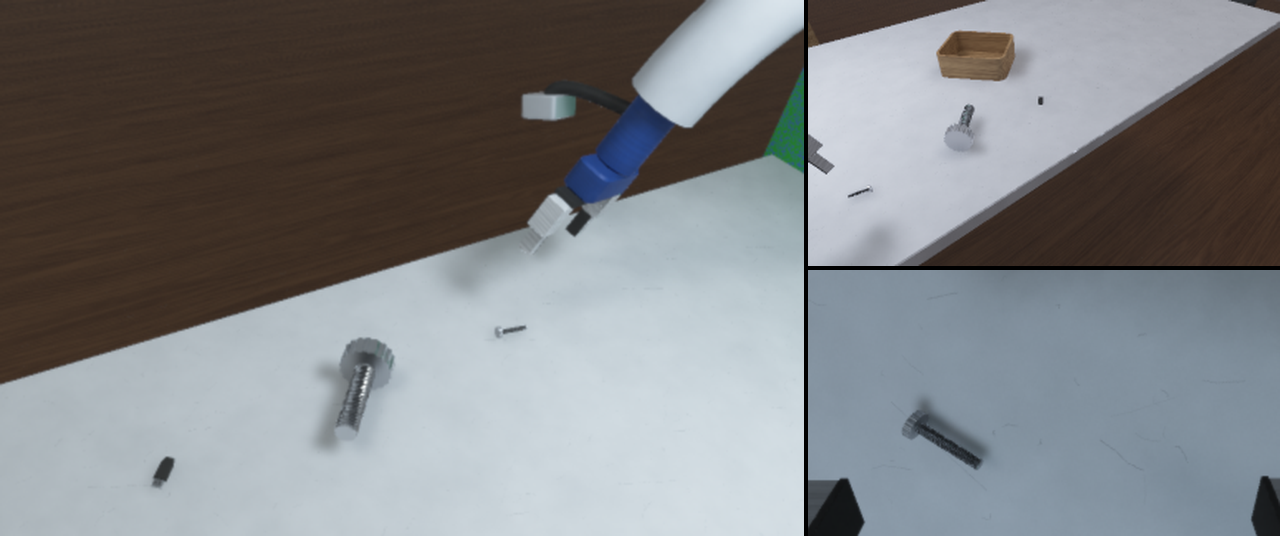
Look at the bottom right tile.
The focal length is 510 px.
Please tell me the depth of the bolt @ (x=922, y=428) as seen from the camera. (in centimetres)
21.0 cm
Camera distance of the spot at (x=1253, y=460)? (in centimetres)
17.1 cm
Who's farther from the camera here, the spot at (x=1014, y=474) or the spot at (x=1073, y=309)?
the spot at (x=1014, y=474)
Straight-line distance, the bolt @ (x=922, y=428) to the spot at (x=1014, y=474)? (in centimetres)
4.0 cm
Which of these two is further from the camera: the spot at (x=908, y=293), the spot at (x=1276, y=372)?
the spot at (x=908, y=293)
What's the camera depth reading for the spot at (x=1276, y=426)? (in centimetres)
16.5 cm
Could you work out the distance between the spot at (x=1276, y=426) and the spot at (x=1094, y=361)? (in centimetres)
6.8 cm
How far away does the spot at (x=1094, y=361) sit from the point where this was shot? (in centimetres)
18.4 cm
